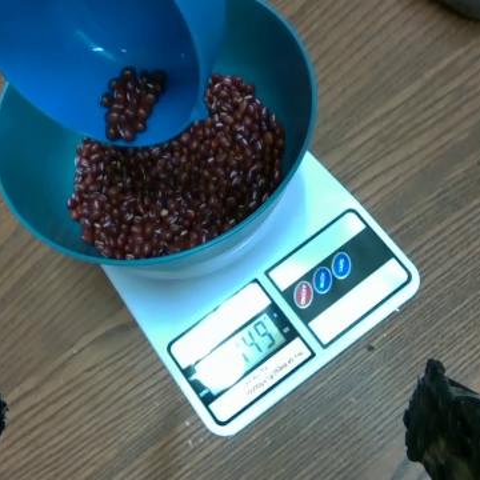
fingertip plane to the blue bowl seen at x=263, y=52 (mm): 199
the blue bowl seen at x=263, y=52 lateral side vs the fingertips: right
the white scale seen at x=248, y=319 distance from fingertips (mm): 162
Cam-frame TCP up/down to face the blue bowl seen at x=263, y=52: up
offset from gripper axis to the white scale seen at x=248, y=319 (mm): right by 21, down by 81
